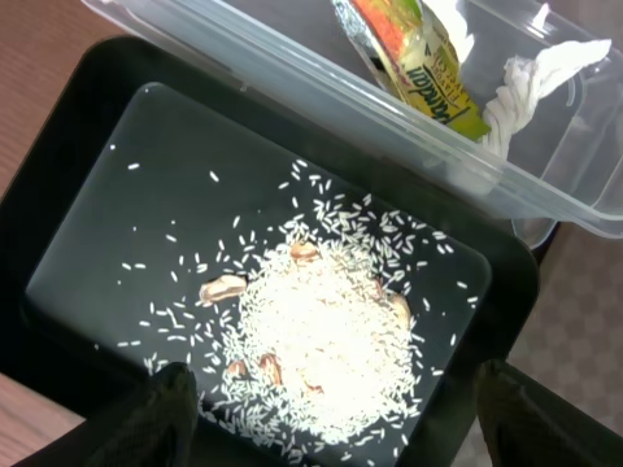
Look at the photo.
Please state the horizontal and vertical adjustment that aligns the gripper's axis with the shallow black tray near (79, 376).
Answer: Left 14.6 centimetres and down 10.8 centimetres.
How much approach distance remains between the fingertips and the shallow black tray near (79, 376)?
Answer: About 10.9 centimetres.
